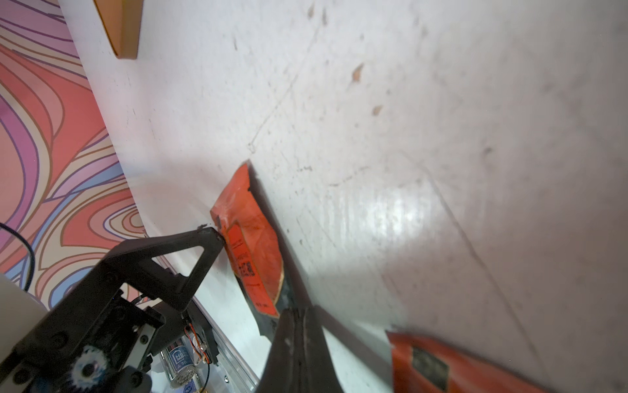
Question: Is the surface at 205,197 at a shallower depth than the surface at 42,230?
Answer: Yes

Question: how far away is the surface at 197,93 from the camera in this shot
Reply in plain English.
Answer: Measured from the camera, the surface at 197,93 is 11.9 centimeters away.

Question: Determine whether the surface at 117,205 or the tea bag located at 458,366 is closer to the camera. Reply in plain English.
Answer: Comparing the surface at 117,205 with the tea bag located at 458,366, the nearer to the camera is the tea bag located at 458,366.

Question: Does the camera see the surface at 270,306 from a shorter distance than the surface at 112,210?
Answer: Yes

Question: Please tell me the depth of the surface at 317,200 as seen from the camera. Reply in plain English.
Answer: The surface at 317,200 lies at roughly 7.9 centimeters from the camera.

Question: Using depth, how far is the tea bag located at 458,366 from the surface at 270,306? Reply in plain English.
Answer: The distance separating the tea bag located at 458,366 and the surface at 270,306 is roughly 8.1 centimeters.

